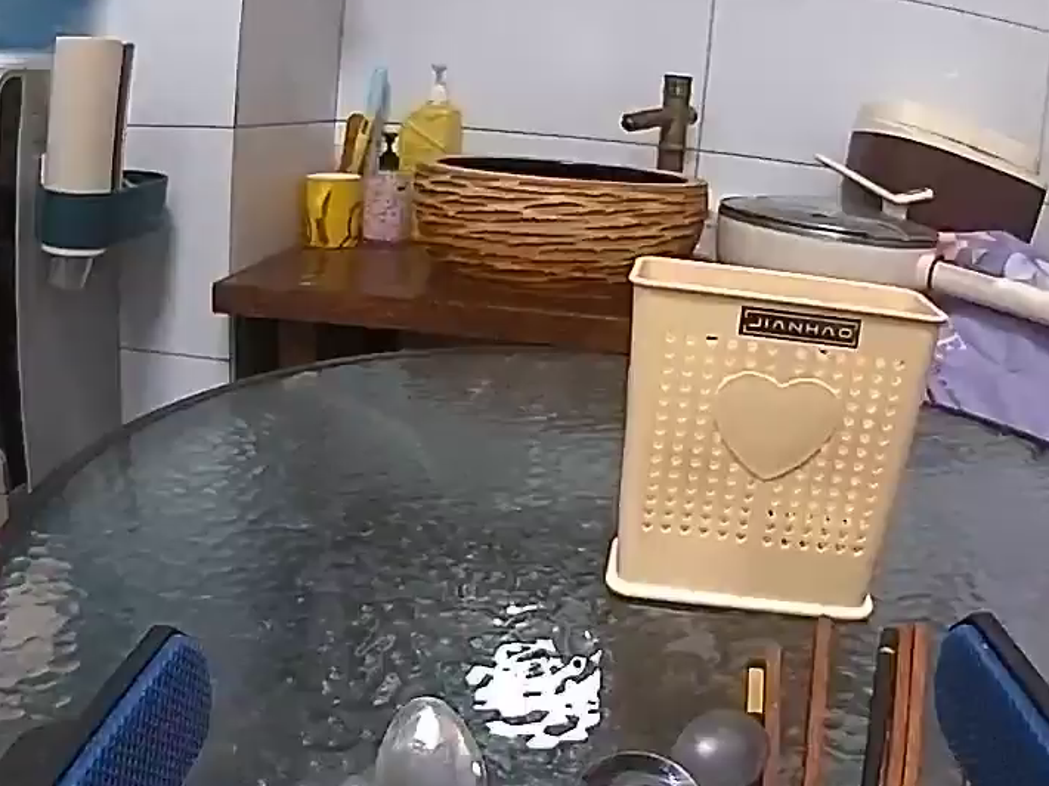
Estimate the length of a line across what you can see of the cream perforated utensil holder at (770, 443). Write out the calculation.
Actual size ~ 13.0 cm
Edges: (627, 425), (905, 456)
Size in the image = sqrt((905 - 627)**2 + (456 - 425)**2) = 280 px
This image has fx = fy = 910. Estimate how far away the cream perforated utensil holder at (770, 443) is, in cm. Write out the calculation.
Distance = focal length * actual size / size in the image = 910 * 13.0 / 280 = 42.2 cm
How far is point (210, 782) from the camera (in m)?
0.274
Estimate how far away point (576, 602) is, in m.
0.425
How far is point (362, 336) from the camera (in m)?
1.088
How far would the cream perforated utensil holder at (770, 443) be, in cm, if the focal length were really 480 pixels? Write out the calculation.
Distance = focal length * actual size / size in the image = 480 * 13.0 / 280 = 22.3 cm
